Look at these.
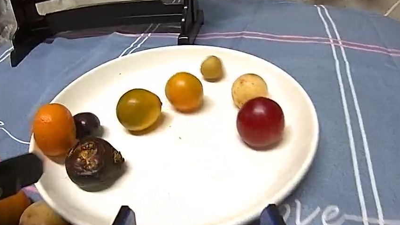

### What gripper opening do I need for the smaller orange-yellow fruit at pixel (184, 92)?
I'd put it at 3.6 centimeters.

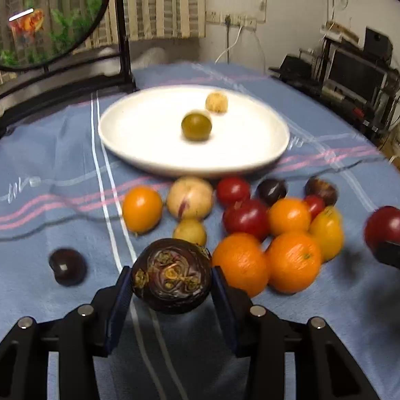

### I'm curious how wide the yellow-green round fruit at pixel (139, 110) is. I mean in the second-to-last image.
roughly 4.2 centimeters

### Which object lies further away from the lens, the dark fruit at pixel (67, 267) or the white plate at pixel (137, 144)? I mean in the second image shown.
I'd go with the white plate.

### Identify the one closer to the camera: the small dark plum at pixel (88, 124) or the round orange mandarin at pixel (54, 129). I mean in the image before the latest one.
The round orange mandarin is closest.

